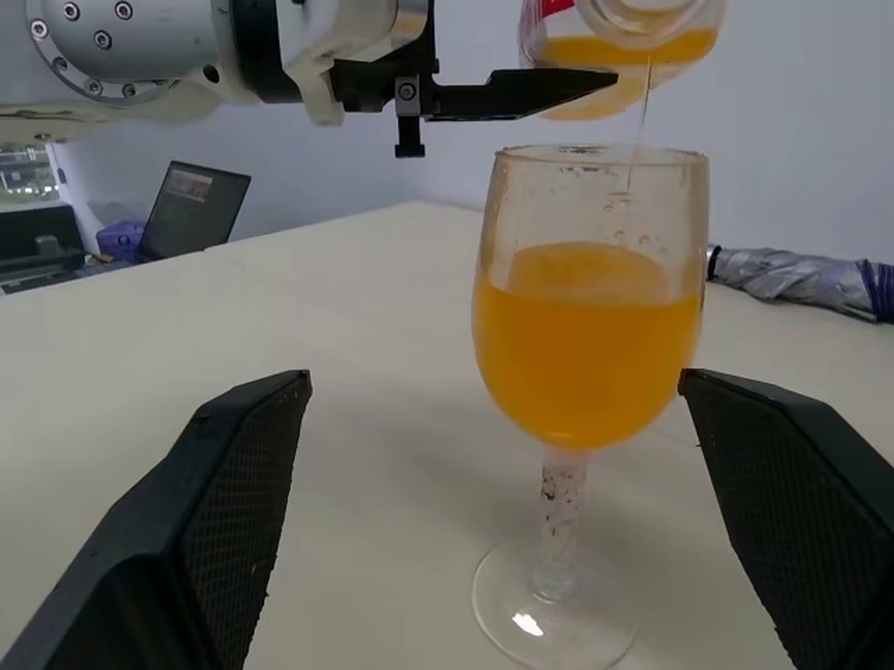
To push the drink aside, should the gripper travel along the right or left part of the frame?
right
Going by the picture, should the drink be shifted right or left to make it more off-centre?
right
